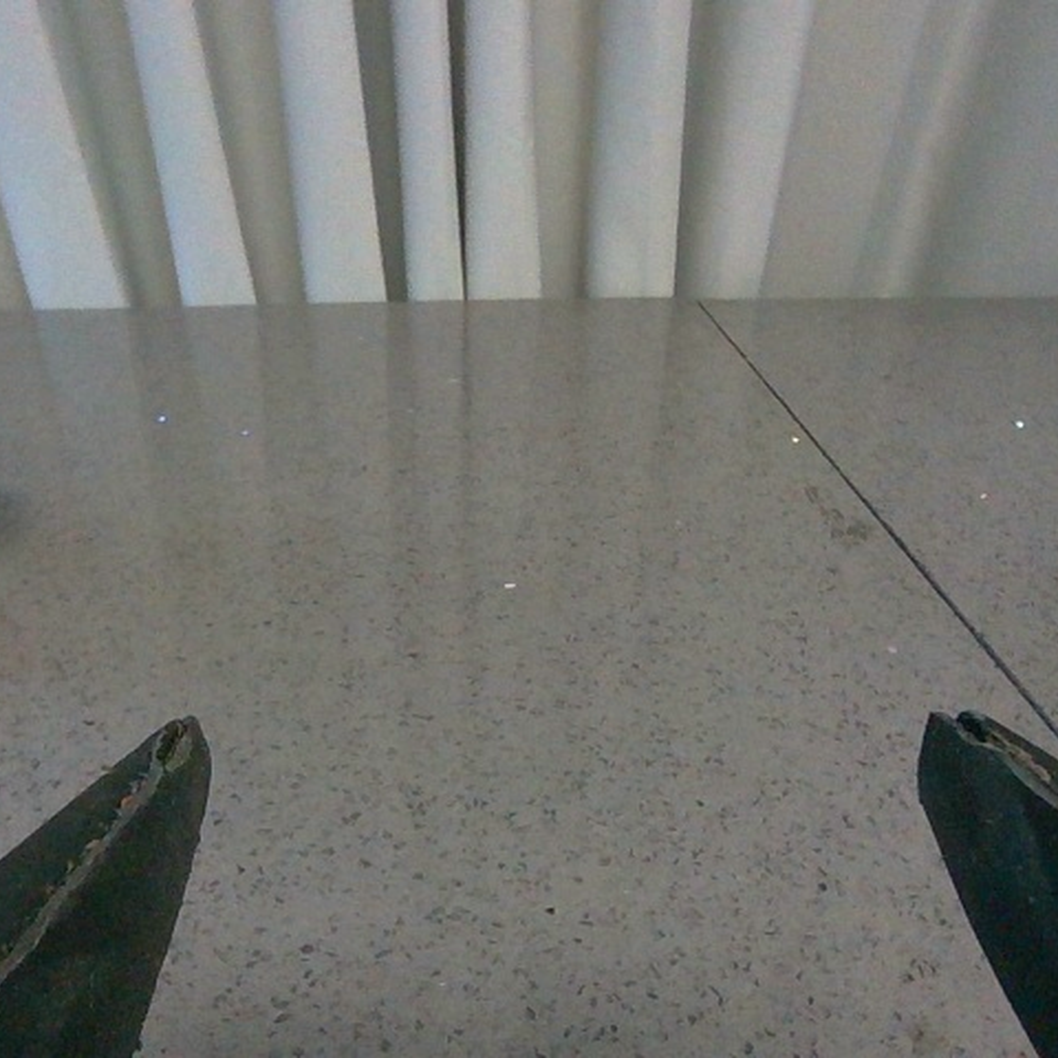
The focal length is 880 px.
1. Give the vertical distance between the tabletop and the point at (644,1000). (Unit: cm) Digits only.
0.0
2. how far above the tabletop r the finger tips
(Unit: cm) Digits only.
12.2
